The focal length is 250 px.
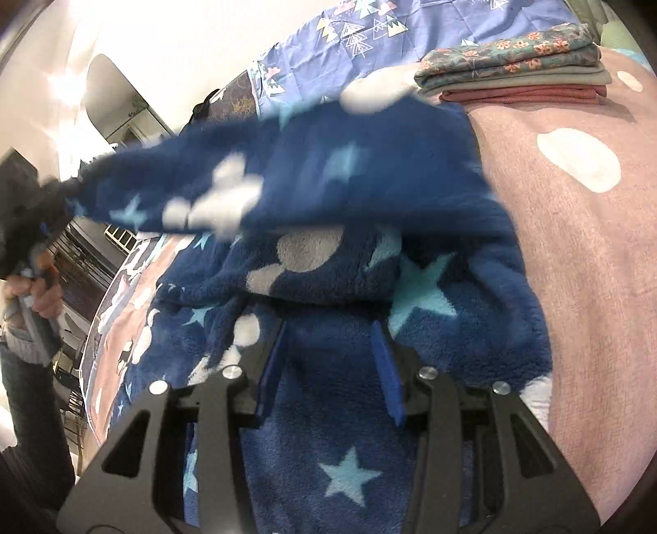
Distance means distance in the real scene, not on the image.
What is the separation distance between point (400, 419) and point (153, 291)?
0.658 m

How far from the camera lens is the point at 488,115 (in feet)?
0.541

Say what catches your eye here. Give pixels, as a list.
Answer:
- navy fleece garment (328, 231)
- pink polka-dot bedspread (583, 254)

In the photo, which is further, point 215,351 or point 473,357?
point 215,351

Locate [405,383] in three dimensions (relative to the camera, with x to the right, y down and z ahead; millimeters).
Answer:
(24, 38, 70)

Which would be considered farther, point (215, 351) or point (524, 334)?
point (215, 351)

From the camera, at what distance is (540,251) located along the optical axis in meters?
0.089

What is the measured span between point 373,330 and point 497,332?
5.4 centimetres

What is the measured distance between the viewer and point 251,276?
169mm

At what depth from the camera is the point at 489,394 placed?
0.197ft

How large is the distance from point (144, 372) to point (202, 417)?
0.837 feet

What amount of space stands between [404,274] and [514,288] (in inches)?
2.20

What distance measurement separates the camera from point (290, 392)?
11.4cm

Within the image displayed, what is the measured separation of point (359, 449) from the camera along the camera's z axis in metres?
0.078

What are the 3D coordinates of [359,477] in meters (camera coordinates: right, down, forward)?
(0.012, 0.082, 0.069)

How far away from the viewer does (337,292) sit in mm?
130

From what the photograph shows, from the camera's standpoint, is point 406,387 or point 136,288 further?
point 136,288

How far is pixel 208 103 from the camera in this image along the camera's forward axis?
1140mm
